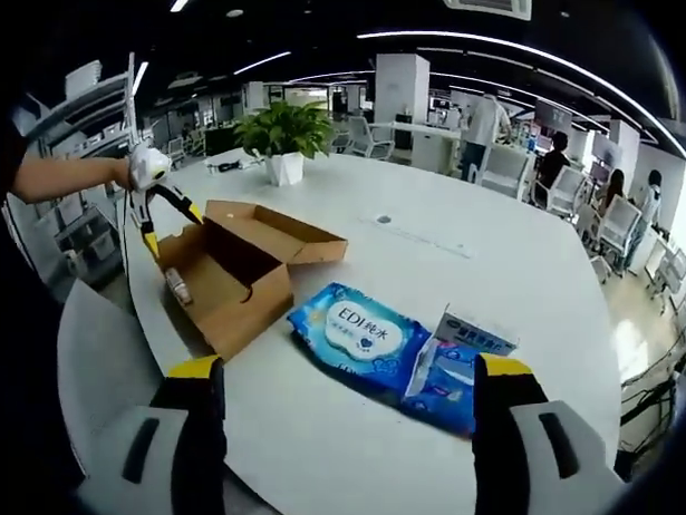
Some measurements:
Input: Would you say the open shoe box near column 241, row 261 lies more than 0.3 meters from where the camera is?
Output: yes
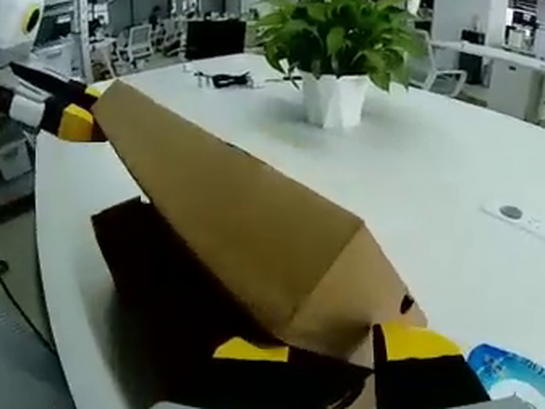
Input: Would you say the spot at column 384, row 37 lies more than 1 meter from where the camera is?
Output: no
